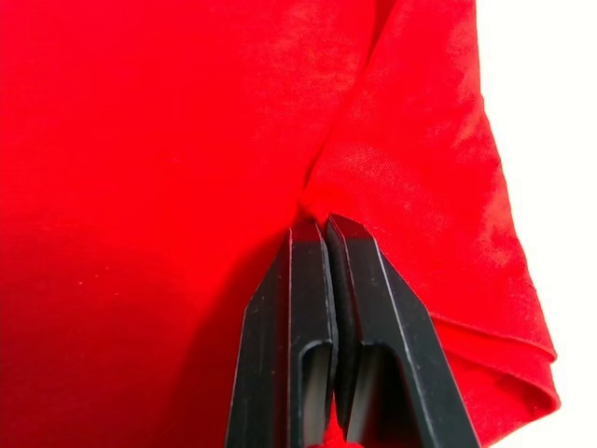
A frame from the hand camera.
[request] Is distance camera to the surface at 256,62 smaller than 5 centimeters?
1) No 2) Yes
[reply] 1
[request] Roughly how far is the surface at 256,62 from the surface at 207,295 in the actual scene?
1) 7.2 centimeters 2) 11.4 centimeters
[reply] 1
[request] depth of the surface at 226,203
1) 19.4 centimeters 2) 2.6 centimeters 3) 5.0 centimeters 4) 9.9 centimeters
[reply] 4
